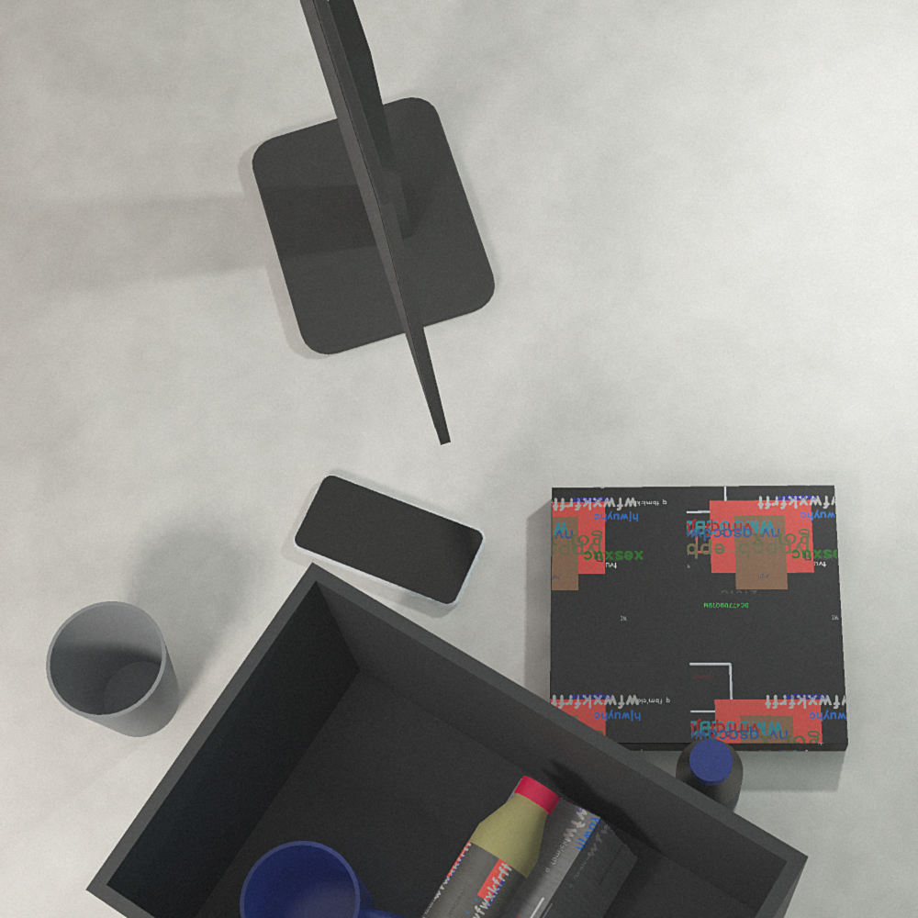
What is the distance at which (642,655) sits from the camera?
1.457 metres

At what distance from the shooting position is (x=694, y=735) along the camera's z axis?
1430 mm

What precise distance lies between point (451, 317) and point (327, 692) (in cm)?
34.8

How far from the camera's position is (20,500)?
1.580 m

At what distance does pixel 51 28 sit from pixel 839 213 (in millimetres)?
737

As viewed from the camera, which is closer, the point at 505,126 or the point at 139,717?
the point at 139,717

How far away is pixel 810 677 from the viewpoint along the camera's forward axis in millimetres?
1439

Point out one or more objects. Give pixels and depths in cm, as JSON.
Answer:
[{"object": "bottle", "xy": [497, 857], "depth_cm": 129.7}, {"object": "cup", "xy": [114, 669], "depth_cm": 150.6}]

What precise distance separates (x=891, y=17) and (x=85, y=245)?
736 millimetres

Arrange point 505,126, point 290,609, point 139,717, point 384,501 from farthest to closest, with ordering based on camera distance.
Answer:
point 505,126 > point 384,501 > point 139,717 > point 290,609

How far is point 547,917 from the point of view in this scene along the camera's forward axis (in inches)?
51.97

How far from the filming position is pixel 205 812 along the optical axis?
1.331m

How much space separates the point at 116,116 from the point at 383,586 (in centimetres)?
51.8

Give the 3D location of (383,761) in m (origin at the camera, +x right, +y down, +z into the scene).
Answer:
(-0.058, 0.232, 1.464)

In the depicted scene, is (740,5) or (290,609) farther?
(740,5)

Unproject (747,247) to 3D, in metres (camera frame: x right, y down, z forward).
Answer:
(0.243, -0.178, 1.609)

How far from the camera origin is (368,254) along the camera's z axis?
162.8cm

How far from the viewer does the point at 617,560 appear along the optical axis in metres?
1.489
